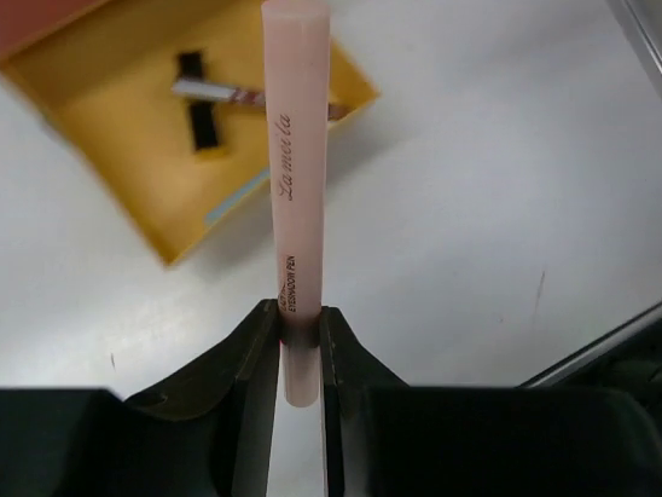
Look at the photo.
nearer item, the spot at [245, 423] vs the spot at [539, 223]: the spot at [245, 423]
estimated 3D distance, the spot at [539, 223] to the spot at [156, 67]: 37 centimetres
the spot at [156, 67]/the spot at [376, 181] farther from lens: the spot at [376, 181]
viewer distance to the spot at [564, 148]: 48 centimetres
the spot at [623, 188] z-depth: 48 centimetres
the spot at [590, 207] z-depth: 47 centimetres
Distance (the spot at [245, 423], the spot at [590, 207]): 48 centimetres
